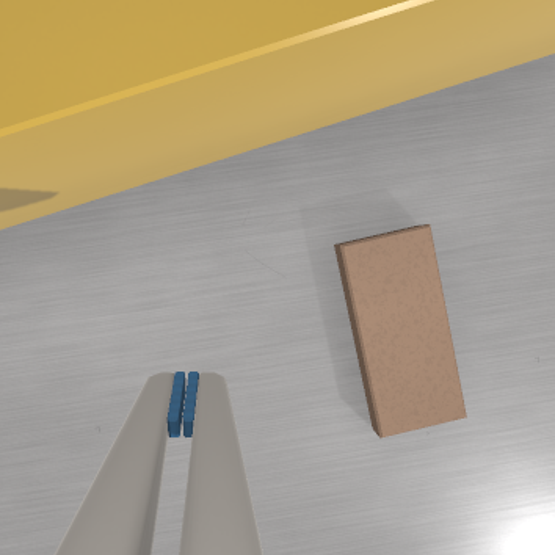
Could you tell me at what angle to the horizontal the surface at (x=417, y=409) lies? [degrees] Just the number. 0
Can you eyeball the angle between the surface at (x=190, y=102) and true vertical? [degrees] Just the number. 0
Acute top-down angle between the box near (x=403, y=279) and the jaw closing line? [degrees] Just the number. 77
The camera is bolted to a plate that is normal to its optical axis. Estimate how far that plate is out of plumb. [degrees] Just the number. 81
